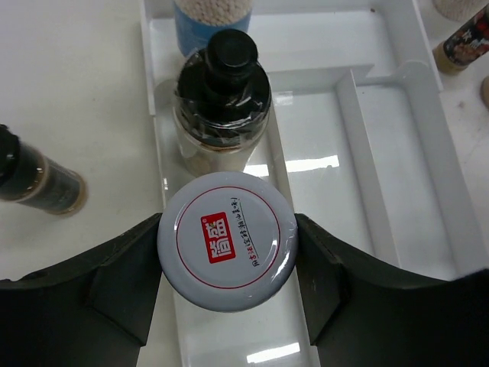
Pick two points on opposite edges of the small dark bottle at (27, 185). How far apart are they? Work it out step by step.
Real span ≈ 3.3 cm
Endpoints: (17, 202), (46, 157)
Span in the image = √((46 − 17)² + (202 − 157)²) = 54 px
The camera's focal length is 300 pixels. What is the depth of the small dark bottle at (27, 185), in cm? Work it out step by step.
Depth = focal length × real span ÷ span in the image = 300 × 3.3 ÷ 54 = 18.3 cm
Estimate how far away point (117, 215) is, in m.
0.258
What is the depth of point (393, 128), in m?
0.306
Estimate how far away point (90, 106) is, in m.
0.277
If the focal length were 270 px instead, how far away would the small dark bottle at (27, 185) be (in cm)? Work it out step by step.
Depth = focal length × real span ÷ span in the image = 270 × 3.3 ÷ 54 = 16.5 cm
